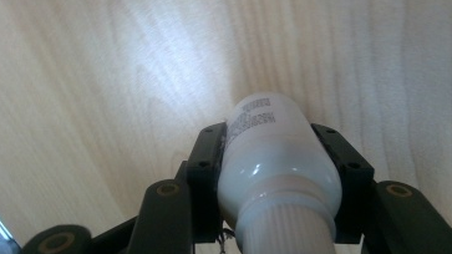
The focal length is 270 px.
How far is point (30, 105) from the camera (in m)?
0.133
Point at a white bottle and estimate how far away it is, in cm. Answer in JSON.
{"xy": [279, 184], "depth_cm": 6.6}
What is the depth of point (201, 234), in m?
0.083
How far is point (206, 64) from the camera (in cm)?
12.0
